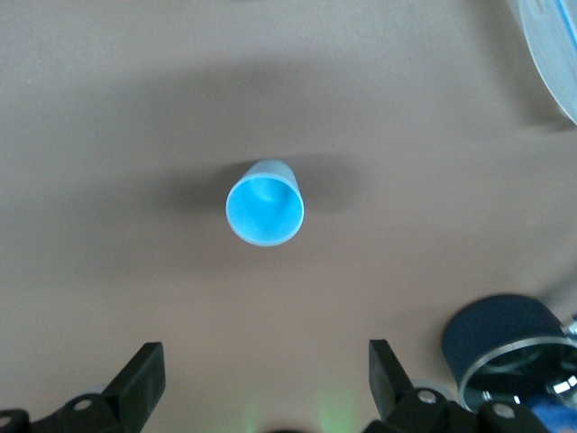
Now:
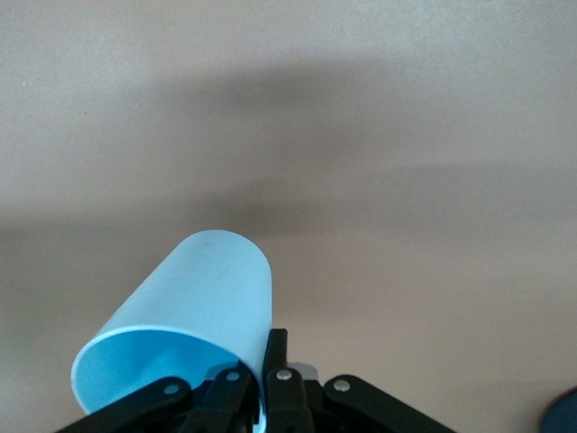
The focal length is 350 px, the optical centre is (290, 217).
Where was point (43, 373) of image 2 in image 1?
[37, 339]
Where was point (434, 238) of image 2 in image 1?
[358, 195]
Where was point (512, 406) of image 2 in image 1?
[423, 321]
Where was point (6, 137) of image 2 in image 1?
[11, 125]
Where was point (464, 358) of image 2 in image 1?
[387, 287]
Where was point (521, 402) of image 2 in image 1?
[429, 317]
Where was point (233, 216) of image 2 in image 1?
[208, 184]
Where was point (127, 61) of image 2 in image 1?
[121, 64]
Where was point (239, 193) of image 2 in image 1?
[212, 166]
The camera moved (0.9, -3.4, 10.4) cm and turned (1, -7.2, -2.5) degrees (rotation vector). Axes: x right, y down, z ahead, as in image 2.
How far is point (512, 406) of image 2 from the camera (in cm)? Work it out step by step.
In image 1: (423, 321)
Lens distortion: small
With the camera's turn undone = (423, 321) rotated by (-1, 7.2, 2.5) degrees = (472, 341)
Parallax in y = 341 - 406 = -65 px
Pixels from centre = 341 - 217 = 124 px
Depth = (focal length * move down - pixels from centre * move ahead) / parallax = (350 * (-3.4) - 124 * 10.4) / (-65) = (-1190 - 1289.6) / (-65) = -2479.6 / (-65) = 38.1 cm
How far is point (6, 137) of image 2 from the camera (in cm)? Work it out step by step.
In image 1: (11, 125)
Lens distortion: small
With the camera's turn undone = (11, 125) rotated by (-1, 7.2, 2.5) degrees = (81, 129)
Parallax in x = 81 - 6 = 75 px
Pixels from centre = 81 - 290 = -209 px
Depth = (focal length * move right - pixels from centre * move ahead) / parallax = (350 * 0.9 - (-209) * 10.4) / 75 = (315 - (-2173.6)) / 75 = 2488.6 / 75 = 33.2 cm
